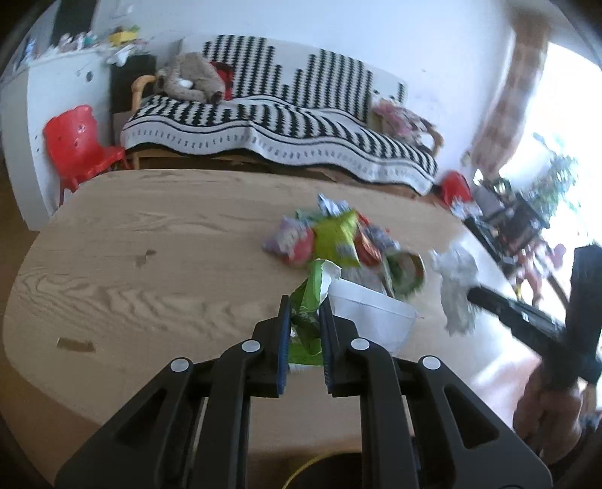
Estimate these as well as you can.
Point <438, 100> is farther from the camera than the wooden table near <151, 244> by 115.7 cm.
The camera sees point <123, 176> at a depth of 42.1 cm.
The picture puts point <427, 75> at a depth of 131.2 cm.
